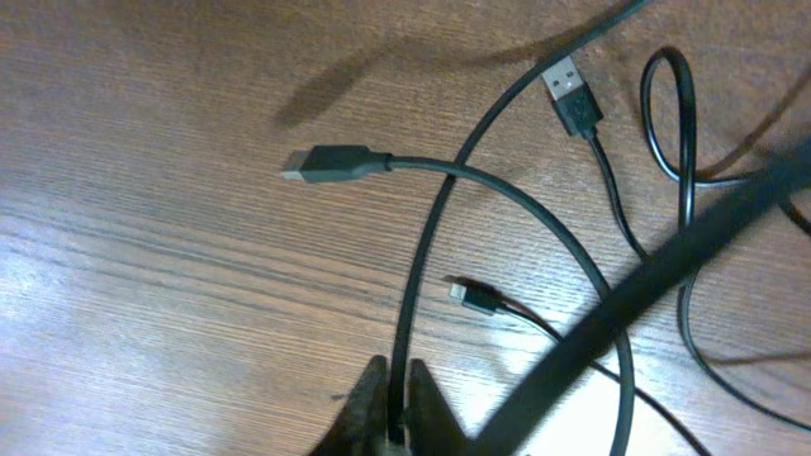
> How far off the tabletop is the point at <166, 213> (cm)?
~0.0cm
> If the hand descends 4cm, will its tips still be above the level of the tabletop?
yes
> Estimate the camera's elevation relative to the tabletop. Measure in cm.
~18.2cm
